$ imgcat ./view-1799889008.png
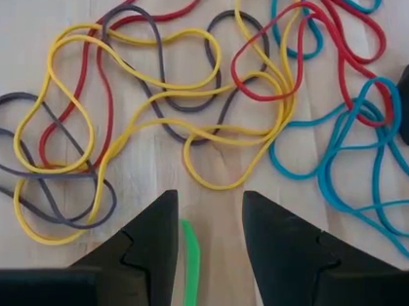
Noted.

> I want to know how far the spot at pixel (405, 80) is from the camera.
184 mm
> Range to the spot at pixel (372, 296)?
47 mm
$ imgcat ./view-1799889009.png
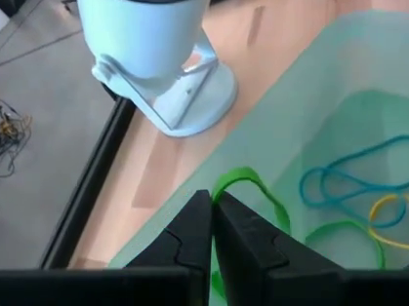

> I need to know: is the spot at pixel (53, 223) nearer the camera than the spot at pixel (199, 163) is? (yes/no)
no
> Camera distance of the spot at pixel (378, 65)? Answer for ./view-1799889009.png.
272 mm
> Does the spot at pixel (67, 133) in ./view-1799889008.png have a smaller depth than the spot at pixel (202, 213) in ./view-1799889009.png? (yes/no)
no
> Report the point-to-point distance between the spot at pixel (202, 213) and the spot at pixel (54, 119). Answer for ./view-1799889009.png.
2501 mm
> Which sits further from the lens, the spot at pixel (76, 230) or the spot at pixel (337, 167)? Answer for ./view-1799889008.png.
the spot at pixel (337, 167)
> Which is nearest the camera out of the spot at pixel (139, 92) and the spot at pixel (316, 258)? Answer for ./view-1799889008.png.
the spot at pixel (316, 258)
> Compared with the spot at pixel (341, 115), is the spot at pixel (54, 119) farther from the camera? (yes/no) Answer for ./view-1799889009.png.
yes
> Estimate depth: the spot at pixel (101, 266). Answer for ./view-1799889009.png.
280 mm
